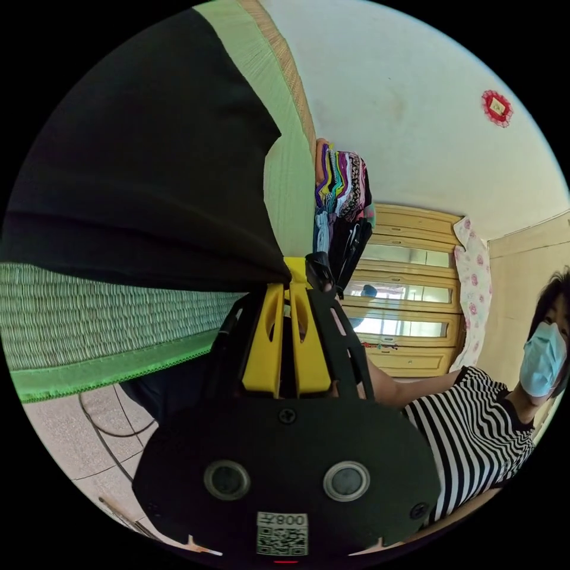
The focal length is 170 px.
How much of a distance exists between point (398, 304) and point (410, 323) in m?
0.25

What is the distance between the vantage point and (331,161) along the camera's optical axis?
719mm

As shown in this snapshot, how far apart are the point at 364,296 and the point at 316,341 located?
1.65 m

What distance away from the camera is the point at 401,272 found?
138.6 centimetres

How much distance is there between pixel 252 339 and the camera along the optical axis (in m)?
0.08

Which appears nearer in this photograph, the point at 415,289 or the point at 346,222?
the point at 346,222

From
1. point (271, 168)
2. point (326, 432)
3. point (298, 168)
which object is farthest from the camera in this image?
point (298, 168)

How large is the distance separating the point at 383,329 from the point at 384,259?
27.18 inches

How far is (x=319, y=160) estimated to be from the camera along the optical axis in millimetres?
730

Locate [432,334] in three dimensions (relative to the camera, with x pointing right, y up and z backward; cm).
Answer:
(152.5, -45.6, -130.7)

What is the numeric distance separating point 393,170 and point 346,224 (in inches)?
29.14

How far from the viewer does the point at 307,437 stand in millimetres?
40

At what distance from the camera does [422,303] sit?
1.34 meters

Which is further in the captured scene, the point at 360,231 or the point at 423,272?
the point at 423,272

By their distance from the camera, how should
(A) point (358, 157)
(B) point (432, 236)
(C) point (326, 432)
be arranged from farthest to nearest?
(B) point (432, 236) > (A) point (358, 157) > (C) point (326, 432)

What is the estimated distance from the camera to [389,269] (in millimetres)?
1424

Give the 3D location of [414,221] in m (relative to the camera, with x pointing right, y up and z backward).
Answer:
(1.248, 0.672, -1.257)

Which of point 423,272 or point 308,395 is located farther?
point 423,272

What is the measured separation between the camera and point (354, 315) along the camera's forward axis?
1.59 m

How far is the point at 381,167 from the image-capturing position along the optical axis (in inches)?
34.87

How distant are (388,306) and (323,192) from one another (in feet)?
4.12

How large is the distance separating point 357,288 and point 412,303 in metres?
0.59

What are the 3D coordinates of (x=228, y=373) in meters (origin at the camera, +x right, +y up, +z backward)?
(-0.025, -0.036, -0.066)
